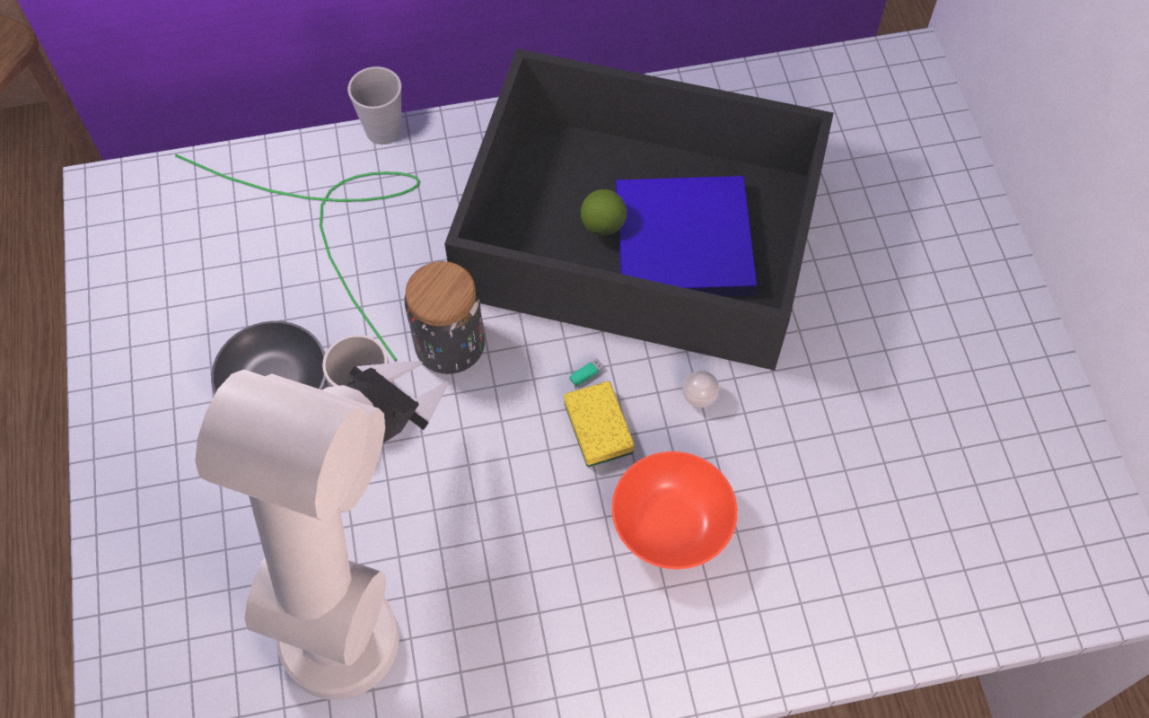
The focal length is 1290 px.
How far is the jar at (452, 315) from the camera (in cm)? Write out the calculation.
Actual size ≈ 8.1 cm
Edges: (408, 323), (480, 311)
Size in the image = √((480 − 408)² + (323 − 311)²) = 73 px
Depth = focal length × actual size ÷ size in the image = 1290 × 8.1 ÷ 73 = 143.1 cm
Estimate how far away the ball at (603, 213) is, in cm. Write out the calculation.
Actual size ≈ 5.5 cm
Edges: (603, 189), (603, 235)
Size in the image = 235 − 189 = 46 px
Depth = focal length × actual size ÷ size in the image = 1290 × 5.5 ÷ 46 = 154.2 cm
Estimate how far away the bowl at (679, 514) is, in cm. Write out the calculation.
Actual size ≈ 13.6 cm
Edges: (631, 466), (718, 554)
Size in the image = √((718 − 631)² + (554 − 466)²) = 124 px
Depth = focal length × actual size ÷ size in the image = 1290 × 13.6 ÷ 124 = 141.5 cm
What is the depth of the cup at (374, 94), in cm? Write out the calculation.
Actual size ≈ 9.5 cm
Edges: (374, 67), (374, 143)
Size in the image = 143 − 67 = 76 px
Depth = focal length × actual size ÷ size in the image = 1290 × 9.5 ÷ 76 = 161.2 cm
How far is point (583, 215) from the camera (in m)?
1.56
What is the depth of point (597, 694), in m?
1.35
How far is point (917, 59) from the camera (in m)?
1.75
